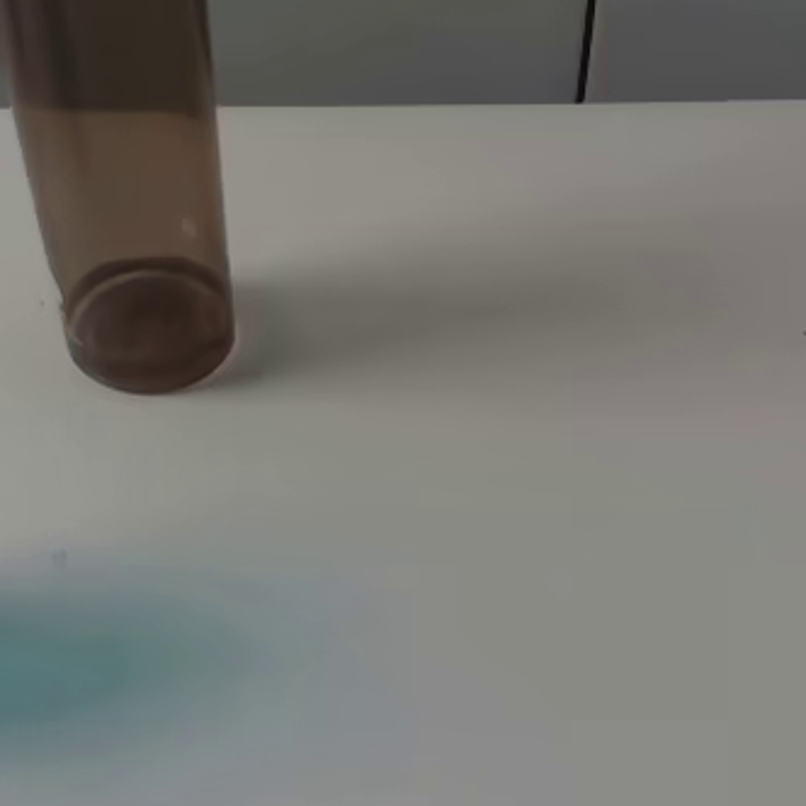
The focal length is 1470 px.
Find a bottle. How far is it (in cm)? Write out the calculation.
Location: (103, 23)
Edge pixels: (27, 172), (216, 156)
Apparent size = sqrt((216 - 27)^2 + (172 - 156)^2) = 190 px
Actual size: about 5.8 cm
Distance from the camera = focal length * actual size / apparent size = 1470 * 5.8 / 190 = 44.9 cm
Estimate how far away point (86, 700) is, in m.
0.440
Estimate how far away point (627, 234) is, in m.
0.597
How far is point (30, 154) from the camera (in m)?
0.457
